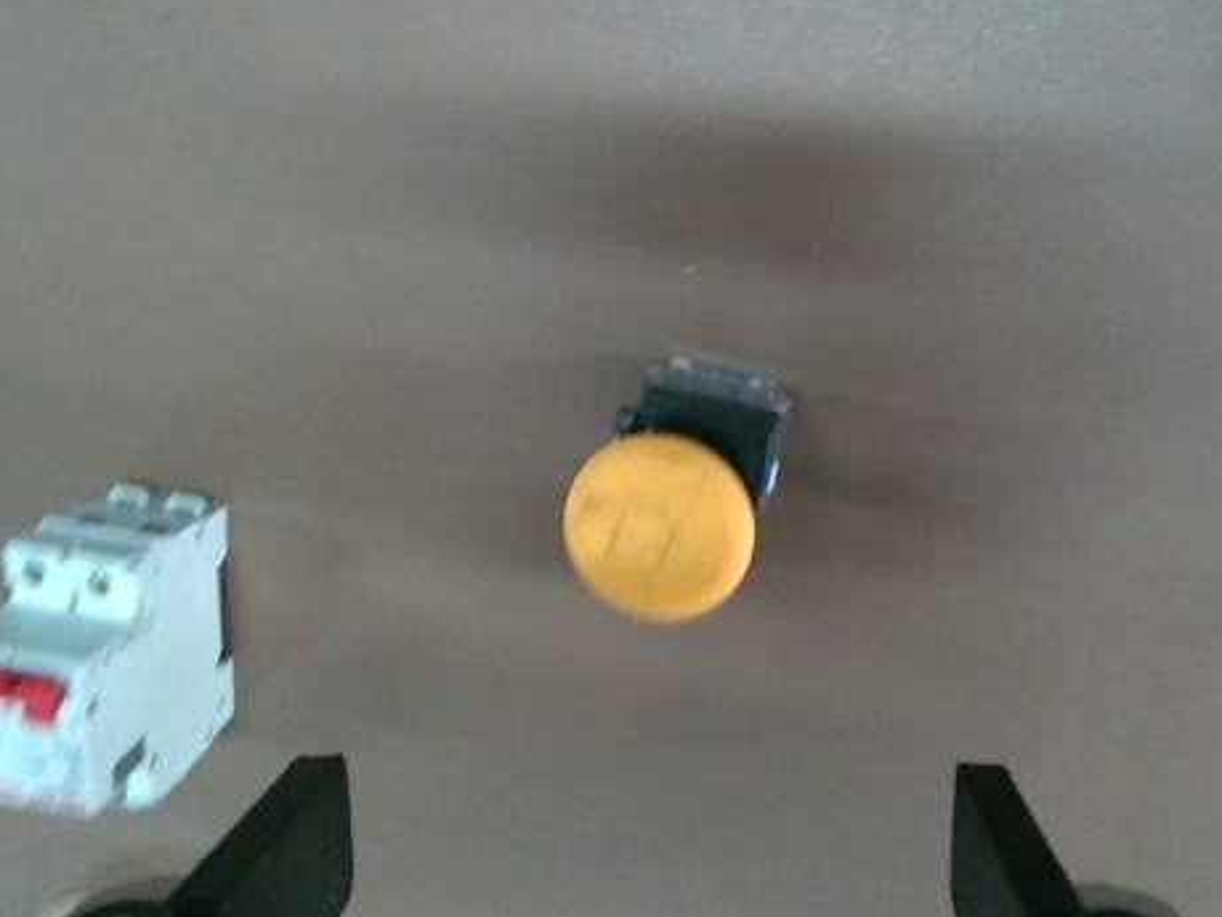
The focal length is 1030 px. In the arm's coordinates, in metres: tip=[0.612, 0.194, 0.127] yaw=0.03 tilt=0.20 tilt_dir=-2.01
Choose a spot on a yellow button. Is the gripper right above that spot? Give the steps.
Yellow button: at (660, 530)
Where the gripper would land: (726, 497)
Offset right in the image: about -0.006 m
Offset up in the image: about 0.024 m, after correcting for the viewing angle (in raw pixels, the point is below the landing spot)
Image right, in the arm's axes = (cos(yaw), sin(yaw)) = (cos(0.03), sin(0.03)) = (1.000, 0.030)
Image up, in the arm's axes = (-sin(yaw), cos(yaw)) = (-0.030, 1.000)
Move = offset right * image right + offset up * image up = -0.006 * (1.000, 0.030) + 0.024 * (-0.030, 1.000) = (-0.007, 0.024) m
Goal = tip + move = (0.612, 0.194) + (-0.007, 0.024) = (0.605, 0.218) m
Length of the move = sqrt((-0.007)^2 + 0.024^2) = 0.025 m
Lined up (within 0.02 m)? 0.025 >= 0.02, so no
